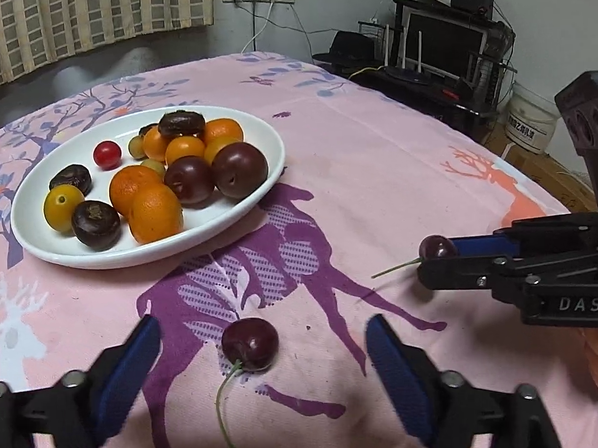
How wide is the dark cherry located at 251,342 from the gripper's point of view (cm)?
2.8 centimeters
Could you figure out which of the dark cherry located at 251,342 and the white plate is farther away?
the white plate
